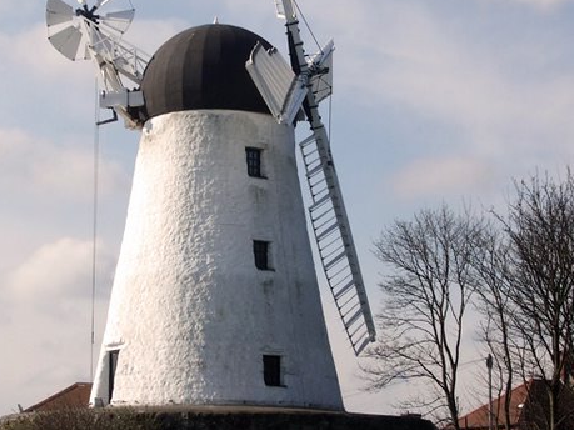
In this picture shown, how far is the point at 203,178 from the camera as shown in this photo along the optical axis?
30489 mm

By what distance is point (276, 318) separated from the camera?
30.1 meters

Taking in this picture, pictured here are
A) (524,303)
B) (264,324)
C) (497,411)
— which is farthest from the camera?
(497,411)

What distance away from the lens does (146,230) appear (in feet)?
101

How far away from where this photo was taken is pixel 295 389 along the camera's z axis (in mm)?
29954

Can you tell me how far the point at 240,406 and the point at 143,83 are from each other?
804cm

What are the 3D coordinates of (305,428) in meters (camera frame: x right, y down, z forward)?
(0.39, 4.46, 28.73)

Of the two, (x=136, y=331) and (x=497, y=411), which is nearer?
(x=136, y=331)

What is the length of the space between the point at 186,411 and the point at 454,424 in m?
11.0

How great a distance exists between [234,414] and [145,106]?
7.74 meters

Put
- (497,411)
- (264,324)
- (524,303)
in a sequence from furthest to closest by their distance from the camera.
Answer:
(497,411) > (524,303) > (264,324)

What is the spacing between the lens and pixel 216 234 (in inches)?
1183

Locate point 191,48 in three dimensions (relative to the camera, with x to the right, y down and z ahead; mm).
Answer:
(-2175, -3818, 31237)

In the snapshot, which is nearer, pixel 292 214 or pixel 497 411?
pixel 292 214

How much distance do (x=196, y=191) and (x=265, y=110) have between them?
255 cm

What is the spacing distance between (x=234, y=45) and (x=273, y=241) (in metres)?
4.60

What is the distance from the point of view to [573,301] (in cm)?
3442

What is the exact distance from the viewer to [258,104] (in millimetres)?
31160

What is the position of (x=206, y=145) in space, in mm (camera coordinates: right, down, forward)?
(-1799, -1559, 30687)

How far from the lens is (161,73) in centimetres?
3140

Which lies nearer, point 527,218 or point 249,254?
point 249,254

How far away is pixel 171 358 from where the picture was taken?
29320mm

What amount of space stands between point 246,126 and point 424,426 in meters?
7.93
